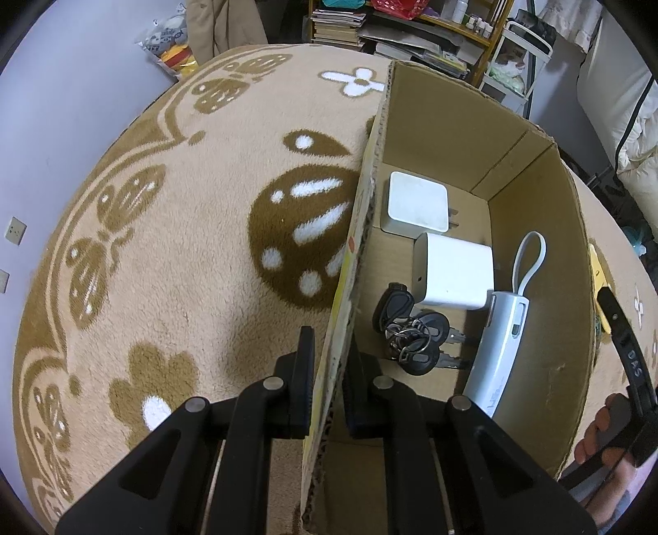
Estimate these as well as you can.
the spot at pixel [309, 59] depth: 289 mm.
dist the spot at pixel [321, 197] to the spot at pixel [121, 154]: 290 mm.
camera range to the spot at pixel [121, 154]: 232 mm.
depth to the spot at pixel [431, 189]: 181 mm.
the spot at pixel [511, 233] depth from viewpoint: 172 mm.
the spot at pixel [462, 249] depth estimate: 167 mm.
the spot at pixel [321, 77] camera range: 266 mm.
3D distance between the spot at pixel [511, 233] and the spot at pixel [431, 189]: 82 mm.
